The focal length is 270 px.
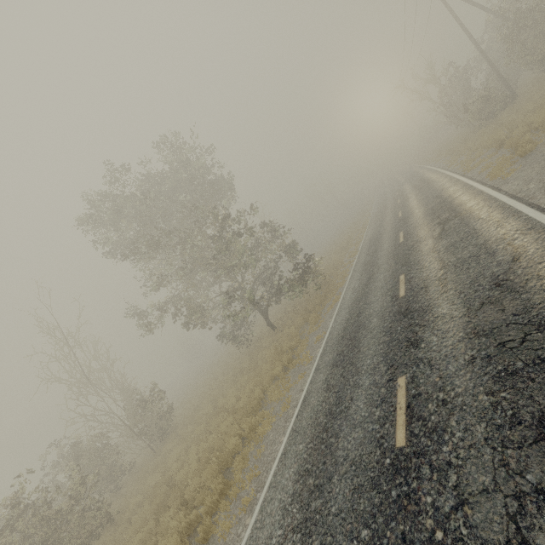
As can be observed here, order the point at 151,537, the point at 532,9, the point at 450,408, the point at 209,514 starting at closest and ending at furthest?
the point at 450,408
the point at 209,514
the point at 151,537
the point at 532,9

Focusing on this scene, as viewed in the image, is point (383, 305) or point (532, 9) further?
point (532, 9)

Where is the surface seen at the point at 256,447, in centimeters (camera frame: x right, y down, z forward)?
(-48, 538, 838)

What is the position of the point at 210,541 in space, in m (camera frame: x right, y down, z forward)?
(-1.46, 6.34, 6.43)

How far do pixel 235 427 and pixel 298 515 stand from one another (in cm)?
572

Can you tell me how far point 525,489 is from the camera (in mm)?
2744

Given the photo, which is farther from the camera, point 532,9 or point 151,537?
point 532,9

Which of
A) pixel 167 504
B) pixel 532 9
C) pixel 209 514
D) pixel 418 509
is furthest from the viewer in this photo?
pixel 532 9

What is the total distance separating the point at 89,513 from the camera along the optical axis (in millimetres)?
11875

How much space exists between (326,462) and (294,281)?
12.0 m

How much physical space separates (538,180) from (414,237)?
14.6 ft

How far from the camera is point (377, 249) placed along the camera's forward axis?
15711 millimetres

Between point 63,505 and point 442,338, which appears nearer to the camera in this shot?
point 442,338

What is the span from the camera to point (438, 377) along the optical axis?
4734 millimetres

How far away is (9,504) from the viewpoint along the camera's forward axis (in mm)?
11062

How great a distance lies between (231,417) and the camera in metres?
11.1

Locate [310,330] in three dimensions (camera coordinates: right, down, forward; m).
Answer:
(1.89, 2.91, 13.62)

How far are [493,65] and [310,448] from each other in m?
29.2

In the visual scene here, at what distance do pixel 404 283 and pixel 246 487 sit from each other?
744 centimetres

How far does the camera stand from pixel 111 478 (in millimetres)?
16719

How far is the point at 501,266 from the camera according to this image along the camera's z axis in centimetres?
593

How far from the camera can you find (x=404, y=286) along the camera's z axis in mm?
8734
